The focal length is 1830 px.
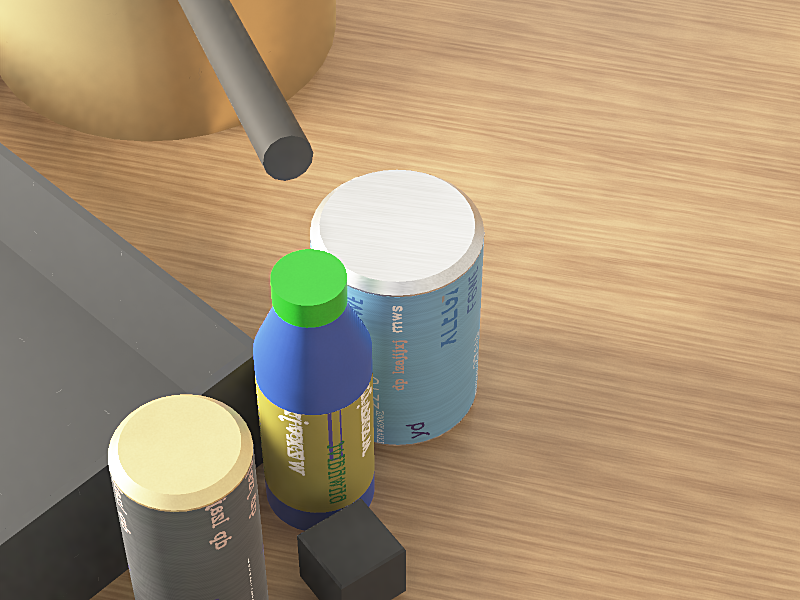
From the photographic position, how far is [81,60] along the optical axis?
0.93 metres

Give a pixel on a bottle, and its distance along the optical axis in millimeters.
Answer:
[314, 392], 729 millimeters

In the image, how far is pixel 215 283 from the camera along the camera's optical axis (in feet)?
2.95

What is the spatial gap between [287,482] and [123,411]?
0.10 metres

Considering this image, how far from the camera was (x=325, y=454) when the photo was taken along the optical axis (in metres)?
0.76

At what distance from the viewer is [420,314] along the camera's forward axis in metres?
0.76

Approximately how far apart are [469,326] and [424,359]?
0.03 meters

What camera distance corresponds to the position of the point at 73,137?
970 millimetres

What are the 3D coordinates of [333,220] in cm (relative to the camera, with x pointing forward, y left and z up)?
(77.5, 2.8, 3.4)

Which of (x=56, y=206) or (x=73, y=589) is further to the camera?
(x=56, y=206)

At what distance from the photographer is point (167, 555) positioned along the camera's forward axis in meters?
0.67

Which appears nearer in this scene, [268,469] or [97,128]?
[268,469]

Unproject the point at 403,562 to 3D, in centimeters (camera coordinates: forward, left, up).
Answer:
(76.3, -0.1, -10.9)

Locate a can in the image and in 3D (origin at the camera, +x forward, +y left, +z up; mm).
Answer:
[411,294], at (753, -5, 2)

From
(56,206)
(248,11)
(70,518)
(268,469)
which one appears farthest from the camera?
(248,11)

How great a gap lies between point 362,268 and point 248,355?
2.45 inches

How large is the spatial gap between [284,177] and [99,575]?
0.609 ft

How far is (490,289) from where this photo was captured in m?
0.90

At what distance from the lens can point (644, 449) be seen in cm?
83.2
